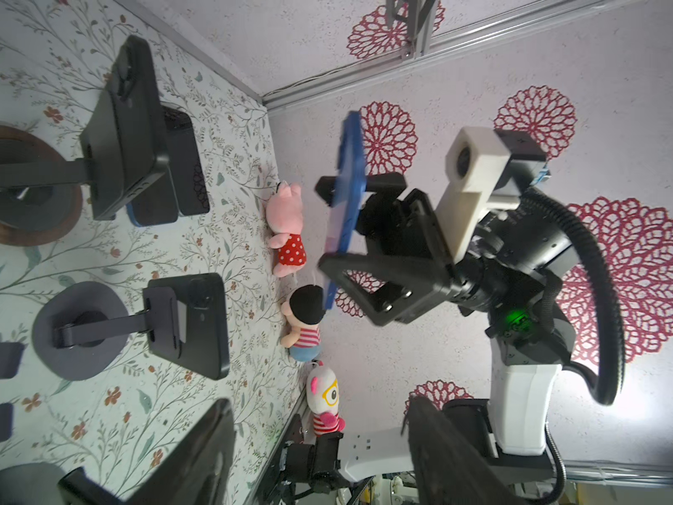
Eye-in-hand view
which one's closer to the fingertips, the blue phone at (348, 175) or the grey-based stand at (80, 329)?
blue phone

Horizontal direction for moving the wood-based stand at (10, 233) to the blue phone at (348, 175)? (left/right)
right

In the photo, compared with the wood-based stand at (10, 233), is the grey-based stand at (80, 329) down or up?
down

